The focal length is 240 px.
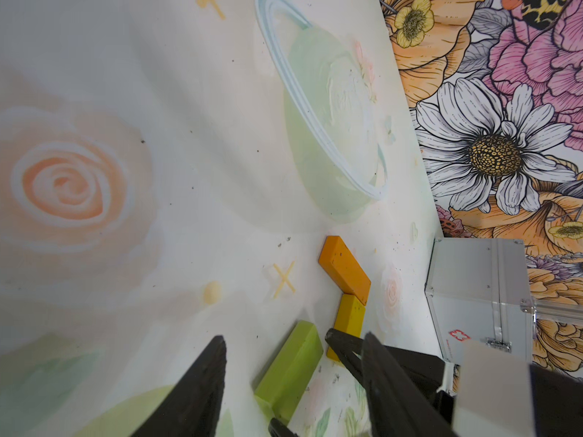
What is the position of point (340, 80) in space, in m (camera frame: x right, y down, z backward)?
(0.056, -0.147, -0.274)

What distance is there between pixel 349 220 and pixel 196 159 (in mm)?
184

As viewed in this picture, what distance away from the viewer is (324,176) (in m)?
0.241

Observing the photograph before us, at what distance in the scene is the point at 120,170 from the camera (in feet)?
0.373

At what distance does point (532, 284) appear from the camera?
0.693 metres

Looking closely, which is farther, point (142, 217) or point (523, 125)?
point (523, 125)

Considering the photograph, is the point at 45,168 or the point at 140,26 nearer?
the point at 45,168

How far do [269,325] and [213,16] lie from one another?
0.197 meters

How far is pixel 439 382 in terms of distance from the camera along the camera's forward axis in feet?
0.544

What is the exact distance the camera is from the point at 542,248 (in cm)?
58.7

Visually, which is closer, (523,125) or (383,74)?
(383,74)

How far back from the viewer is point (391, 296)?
0.364m

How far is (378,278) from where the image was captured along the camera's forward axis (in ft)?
1.088

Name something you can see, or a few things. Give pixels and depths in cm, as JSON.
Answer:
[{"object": "green block", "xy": [291, 366], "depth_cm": 17.9}]

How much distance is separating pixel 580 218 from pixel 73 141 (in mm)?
791

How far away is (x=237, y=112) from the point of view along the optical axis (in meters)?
0.164

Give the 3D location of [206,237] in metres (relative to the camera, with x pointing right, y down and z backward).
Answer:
(-0.050, 0.010, -0.145)

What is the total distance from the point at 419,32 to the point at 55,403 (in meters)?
0.540
